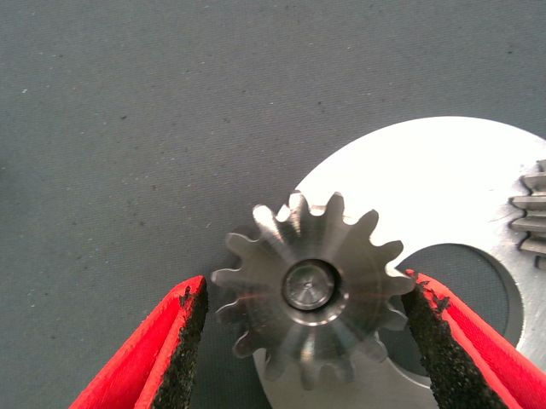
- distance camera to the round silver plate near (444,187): 4 in
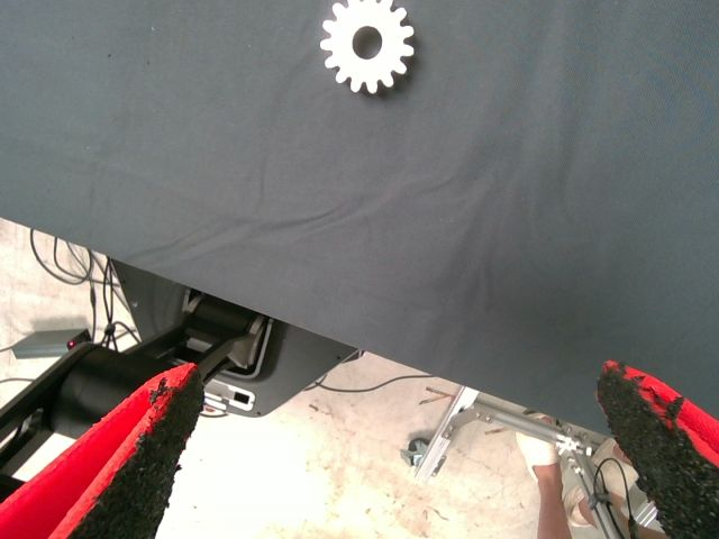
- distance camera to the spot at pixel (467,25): 10 in
